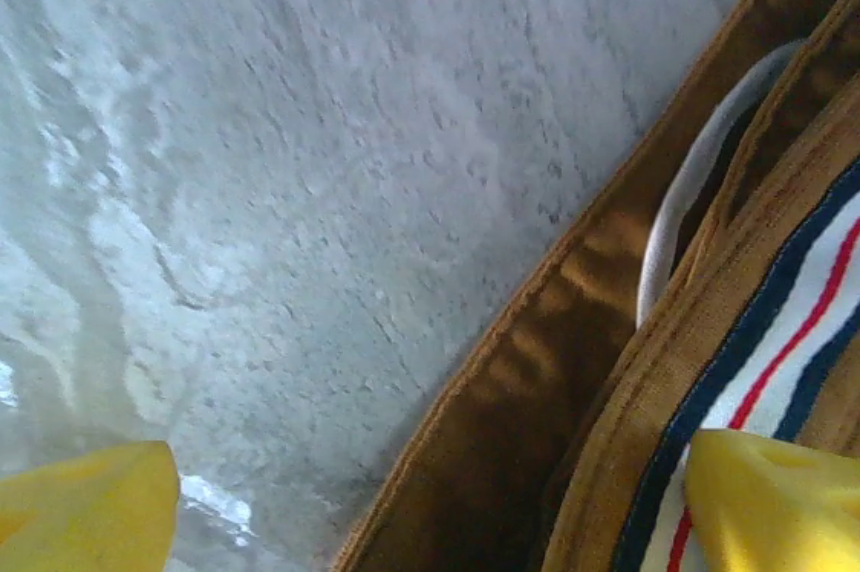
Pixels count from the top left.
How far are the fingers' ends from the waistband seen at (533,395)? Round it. Close to 4cm.
